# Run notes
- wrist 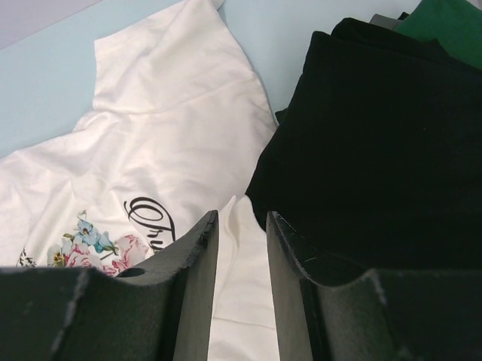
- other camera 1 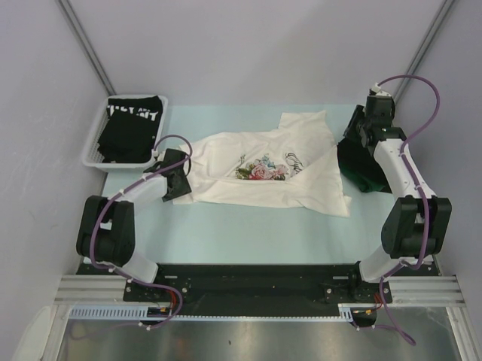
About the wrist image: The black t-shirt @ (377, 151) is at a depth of 200 mm.
